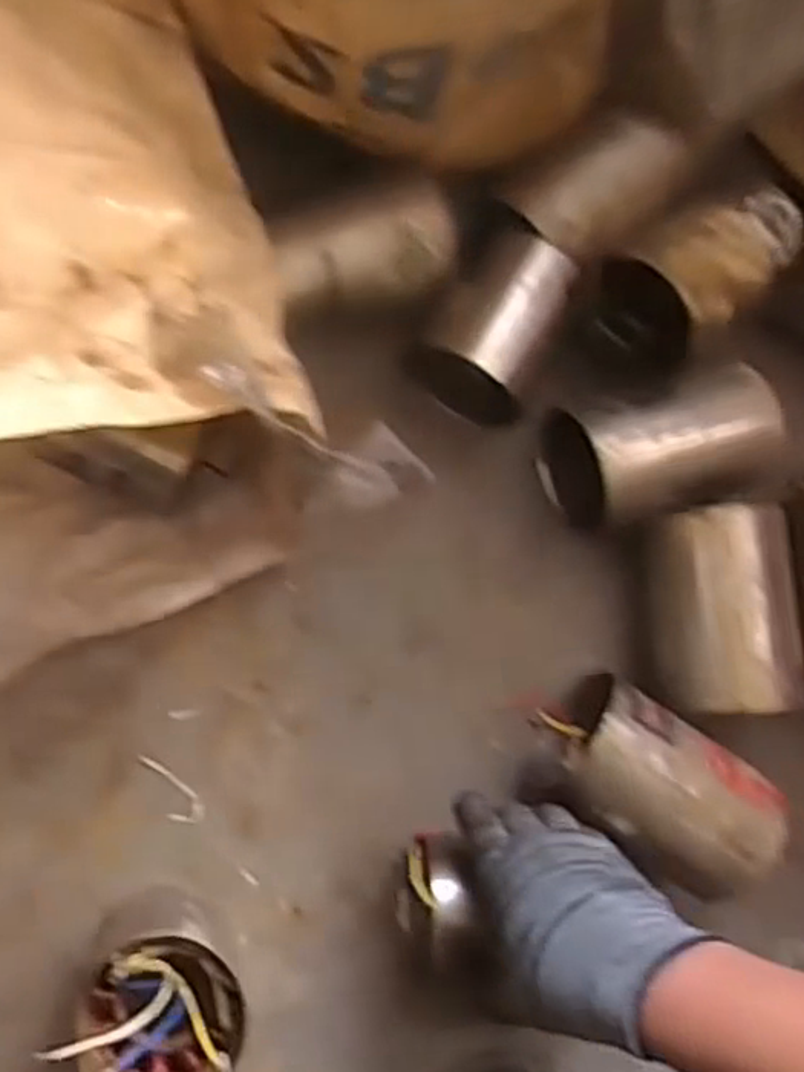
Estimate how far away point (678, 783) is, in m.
0.600
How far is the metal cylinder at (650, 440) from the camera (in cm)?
67.2
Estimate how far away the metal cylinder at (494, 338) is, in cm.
67.5
